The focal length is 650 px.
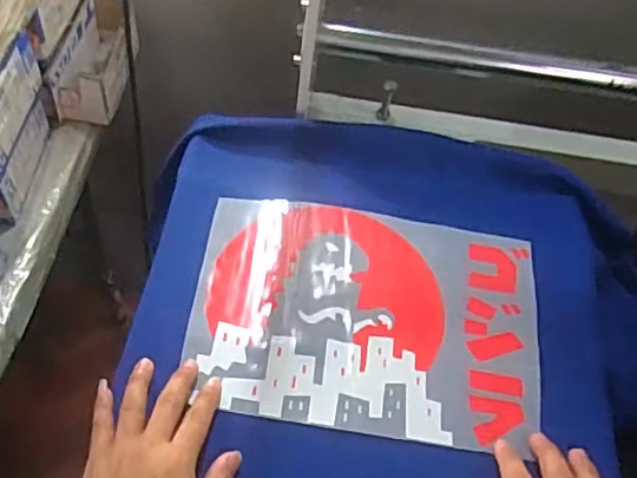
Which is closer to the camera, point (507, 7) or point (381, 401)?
point (381, 401)

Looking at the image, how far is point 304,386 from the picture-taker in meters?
0.538

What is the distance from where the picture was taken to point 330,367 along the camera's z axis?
55.0cm

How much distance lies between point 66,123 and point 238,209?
0.348m

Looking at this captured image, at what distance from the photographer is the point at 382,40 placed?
0.750 metres

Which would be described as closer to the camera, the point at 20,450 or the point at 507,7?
the point at 507,7

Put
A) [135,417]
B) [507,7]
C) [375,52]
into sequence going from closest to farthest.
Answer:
[135,417] < [375,52] < [507,7]

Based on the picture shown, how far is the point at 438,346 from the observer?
1.889 ft

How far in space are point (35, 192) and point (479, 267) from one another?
1.732ft

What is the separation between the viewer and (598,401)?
56.5cm

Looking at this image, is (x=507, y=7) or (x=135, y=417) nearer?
(x=135, y=417)

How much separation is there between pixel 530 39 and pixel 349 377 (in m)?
0.619

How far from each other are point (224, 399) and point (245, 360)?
40mm

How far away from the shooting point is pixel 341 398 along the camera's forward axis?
0.534 m

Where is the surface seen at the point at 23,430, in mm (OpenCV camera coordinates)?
(-606, 391, 1259)

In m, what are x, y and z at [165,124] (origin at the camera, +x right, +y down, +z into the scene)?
(-0.216, -0.160, 0.920)

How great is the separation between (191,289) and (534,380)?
1.006 feet

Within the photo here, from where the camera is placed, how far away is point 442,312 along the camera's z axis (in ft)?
1.958

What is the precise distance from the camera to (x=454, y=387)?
1.814 ft

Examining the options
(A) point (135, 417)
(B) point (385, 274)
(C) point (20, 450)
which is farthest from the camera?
(C) point (20, 450)

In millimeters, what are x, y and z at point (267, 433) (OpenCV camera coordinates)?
(-41, 156, 509)

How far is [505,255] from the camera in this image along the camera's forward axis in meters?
0.640

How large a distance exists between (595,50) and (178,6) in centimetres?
55.9
